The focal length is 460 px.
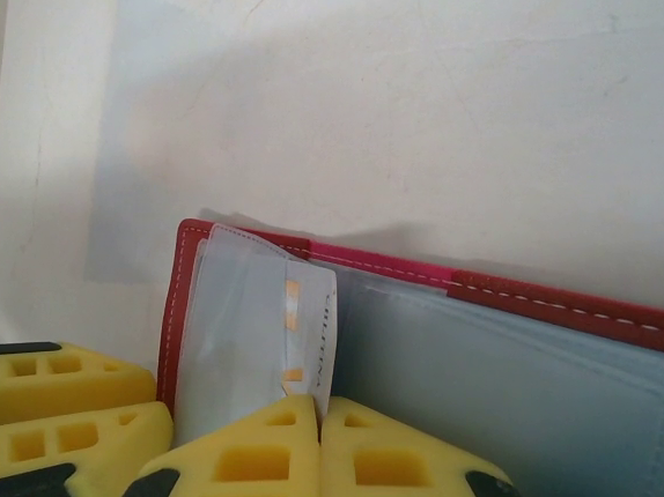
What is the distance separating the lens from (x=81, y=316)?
0.779 ft

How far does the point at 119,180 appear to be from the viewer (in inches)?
8.40

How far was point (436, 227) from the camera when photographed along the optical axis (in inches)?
3.69

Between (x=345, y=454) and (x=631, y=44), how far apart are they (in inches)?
3.05

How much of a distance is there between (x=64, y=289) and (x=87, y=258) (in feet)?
0.13

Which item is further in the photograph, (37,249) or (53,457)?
(37,249)

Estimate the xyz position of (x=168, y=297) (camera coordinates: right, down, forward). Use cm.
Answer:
(-6.1, 1.8, 16.8)

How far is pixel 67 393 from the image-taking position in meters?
0.14

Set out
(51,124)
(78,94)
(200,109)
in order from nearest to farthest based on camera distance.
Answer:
(200,109) < (78,94) < (51,124)

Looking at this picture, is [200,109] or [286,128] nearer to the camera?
[286,128]

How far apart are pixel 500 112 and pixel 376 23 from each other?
4.2 centimetres

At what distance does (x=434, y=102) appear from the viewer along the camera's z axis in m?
0.10

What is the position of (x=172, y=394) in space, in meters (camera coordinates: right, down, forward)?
(-0.056, 0.052, 0.157)

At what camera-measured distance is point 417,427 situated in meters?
0.09

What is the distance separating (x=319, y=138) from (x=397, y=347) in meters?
0.06

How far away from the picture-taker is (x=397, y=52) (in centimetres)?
10.5

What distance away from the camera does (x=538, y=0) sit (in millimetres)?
83

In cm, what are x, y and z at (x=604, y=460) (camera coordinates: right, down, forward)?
(4.1, 3.2, 6.8)

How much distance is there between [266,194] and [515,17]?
76 mm

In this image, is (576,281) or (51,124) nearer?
(576,281)

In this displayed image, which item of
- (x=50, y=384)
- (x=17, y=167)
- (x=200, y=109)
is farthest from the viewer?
(x=17, y=167)

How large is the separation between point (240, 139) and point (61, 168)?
20.1 centimetres

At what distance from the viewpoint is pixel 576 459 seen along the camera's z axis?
71mm
